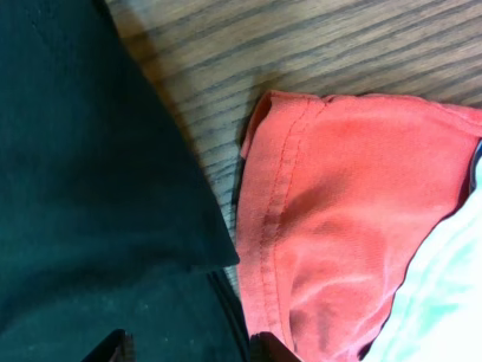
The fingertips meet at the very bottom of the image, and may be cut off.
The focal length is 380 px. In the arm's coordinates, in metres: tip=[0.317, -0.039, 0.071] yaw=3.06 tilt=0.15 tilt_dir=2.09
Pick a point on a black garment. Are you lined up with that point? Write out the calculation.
Black garment: pixel (21, 234)
Going straight down, the gripper lands at: (175, 201)
Offset right in the image ≈ -0.065 m
Offset up in the image ≈ -0.013 m
Image right, in the arm's axes = (cos(yaw), sin(yaw)) = (cos(3.06), sin(3.06)) = (-0.997, 0.082)
Image up, in the arm's axes = (-sin(yaw), cos(yaw)) = (-0.082, -0.997)
Move = offset right × image right + offset up × image up = -0.065 × (-0.997, 0.082) + (-0.013) × (-0.082, -0.997) = (0.066, 0.008) m
New position = tip + move = (0.317, -0.039) + (0.066, 0.008) = (0.383, -0.031) m
Distance to move = √(0.066² + 0.008²) = 0.066 m
Lined up (within 0.02 m)? 0.066 ≥ 0.02, so no
